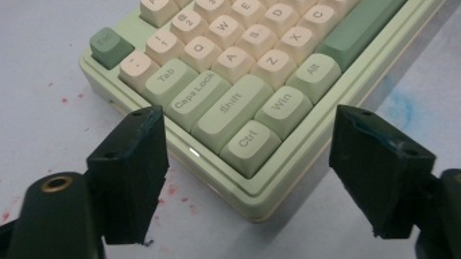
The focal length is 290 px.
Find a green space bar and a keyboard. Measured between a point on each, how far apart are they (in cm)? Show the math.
Green space bar: pixel (347, 41), depth ≈ 14.1 cm
Keyboard: pixel (247, 54), depth ≈ 14.7 cm
Gap across the image ≈ 4.8 cm
Depth gap = 14.7 − 14.1 = 0.6 cm
Total distance = √(gap across the image² + depth gap²) = √(4.8² + 0.6²) = 4.8 cm
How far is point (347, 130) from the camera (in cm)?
9.8
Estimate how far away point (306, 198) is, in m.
0.137
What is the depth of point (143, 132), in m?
0.086
